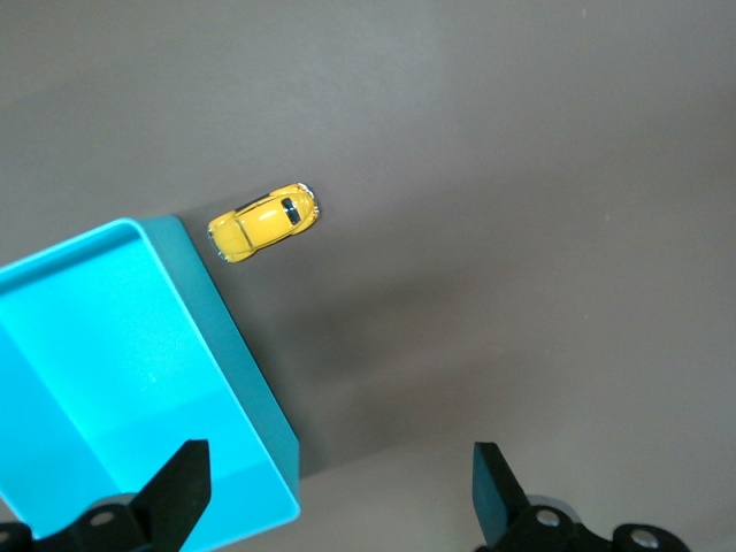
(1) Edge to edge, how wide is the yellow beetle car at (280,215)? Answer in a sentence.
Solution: Edge to edge, the yellow beetle car at (280,215) spans 4.3 cm.
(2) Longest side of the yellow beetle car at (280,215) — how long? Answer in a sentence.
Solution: Lengthwise, the yellow beetle car at (280,215) comes in at around 10.6 cm.
